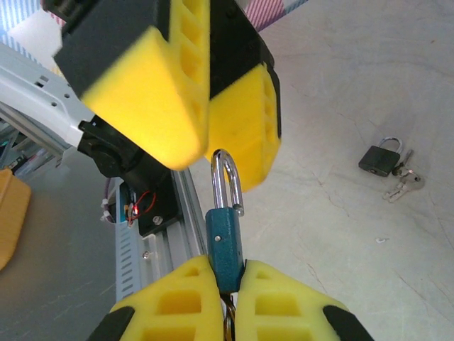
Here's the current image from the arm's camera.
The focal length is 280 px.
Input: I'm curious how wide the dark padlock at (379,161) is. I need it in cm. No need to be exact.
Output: 3 cm
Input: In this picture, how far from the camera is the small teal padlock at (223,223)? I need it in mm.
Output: 83 mm
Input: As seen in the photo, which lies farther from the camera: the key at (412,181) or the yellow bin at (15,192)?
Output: the yellow bin
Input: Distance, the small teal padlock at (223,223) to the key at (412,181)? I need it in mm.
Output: 278 mm
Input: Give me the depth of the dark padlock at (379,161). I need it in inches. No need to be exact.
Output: 12 in
